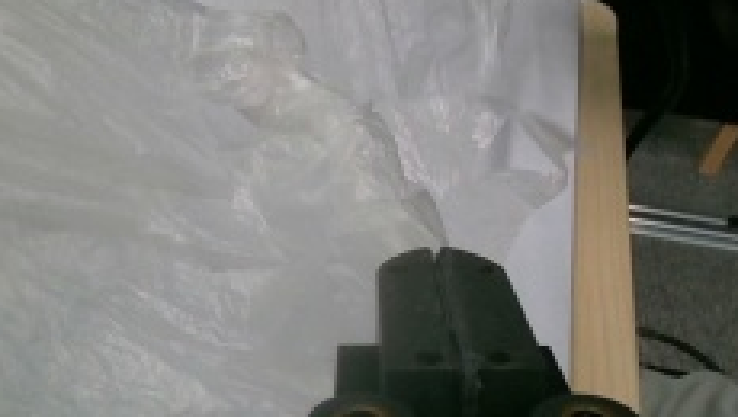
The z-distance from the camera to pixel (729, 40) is 33 cm.
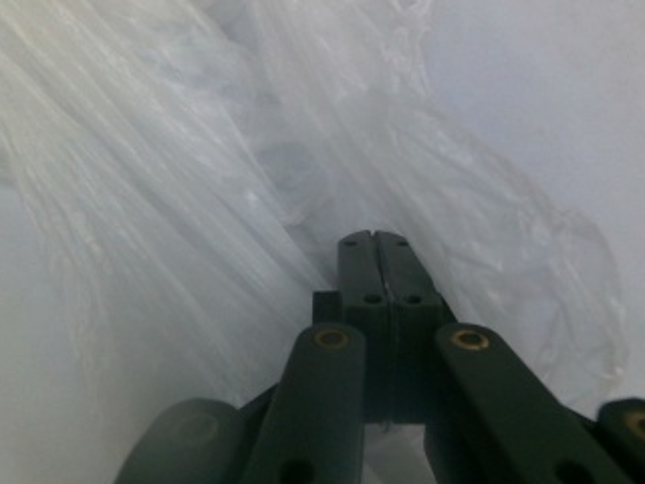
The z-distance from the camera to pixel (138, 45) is 13 cm.
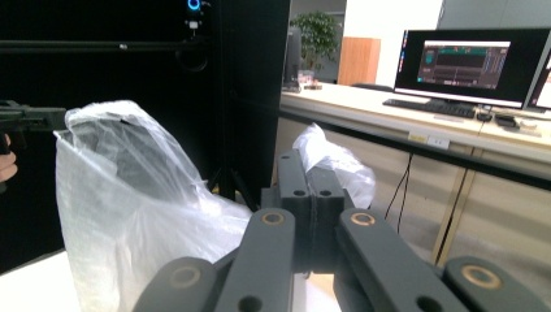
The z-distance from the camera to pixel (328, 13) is 503 cm.
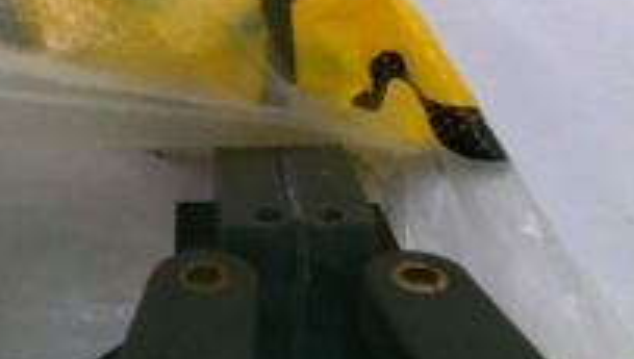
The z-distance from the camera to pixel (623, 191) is 12 cm.
